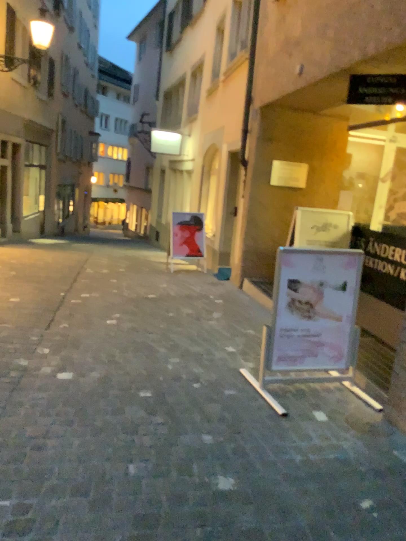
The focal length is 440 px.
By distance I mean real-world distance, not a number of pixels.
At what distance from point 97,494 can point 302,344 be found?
5.71ft

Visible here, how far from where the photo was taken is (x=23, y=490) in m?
1.90

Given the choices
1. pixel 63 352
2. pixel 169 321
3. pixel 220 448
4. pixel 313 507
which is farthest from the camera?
pixel 169 321

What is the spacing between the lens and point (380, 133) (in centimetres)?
455

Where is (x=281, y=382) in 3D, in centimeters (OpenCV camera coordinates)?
(57, 85, 318)

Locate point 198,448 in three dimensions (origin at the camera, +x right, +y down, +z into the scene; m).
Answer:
(-0.02, 0.96, 2.33)

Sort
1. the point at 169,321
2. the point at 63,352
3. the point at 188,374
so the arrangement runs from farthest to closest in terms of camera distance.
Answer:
1. the point at 169,321
2. the point at 63,352
3. the point at 188,374

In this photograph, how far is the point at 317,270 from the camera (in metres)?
3.07

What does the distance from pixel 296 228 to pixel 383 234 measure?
35.3 inches

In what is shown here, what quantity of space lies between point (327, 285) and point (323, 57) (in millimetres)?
2241

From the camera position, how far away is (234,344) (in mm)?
3971

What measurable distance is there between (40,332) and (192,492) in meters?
2.43

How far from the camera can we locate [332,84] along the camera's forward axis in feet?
13.8

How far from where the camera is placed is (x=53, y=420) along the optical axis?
2.48 m

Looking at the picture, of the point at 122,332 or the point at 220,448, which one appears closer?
the point at 220,448

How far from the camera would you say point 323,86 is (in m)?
4.32

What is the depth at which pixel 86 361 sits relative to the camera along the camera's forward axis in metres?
3.35

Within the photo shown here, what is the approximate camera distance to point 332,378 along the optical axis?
3.30 metres

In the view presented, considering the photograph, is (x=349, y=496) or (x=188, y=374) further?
(x=188, y=374)

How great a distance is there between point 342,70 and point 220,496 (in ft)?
11.2

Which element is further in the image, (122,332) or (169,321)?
(169,321)

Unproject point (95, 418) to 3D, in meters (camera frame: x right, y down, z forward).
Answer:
(-0.61, 0.88, 2.53)

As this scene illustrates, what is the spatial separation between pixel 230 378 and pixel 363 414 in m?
0.93
